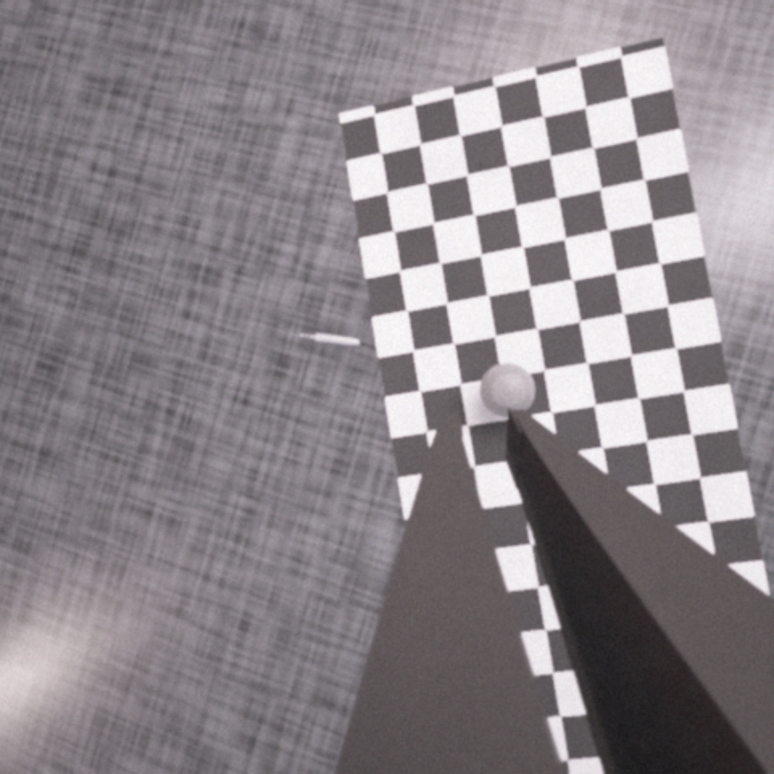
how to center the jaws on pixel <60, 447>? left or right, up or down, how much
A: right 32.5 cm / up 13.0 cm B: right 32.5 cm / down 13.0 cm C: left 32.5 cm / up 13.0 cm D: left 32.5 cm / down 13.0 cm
D
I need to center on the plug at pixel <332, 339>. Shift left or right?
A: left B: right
A
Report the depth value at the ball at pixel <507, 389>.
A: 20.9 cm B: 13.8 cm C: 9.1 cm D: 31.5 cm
D
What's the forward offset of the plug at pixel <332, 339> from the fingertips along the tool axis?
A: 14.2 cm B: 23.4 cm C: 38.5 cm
B
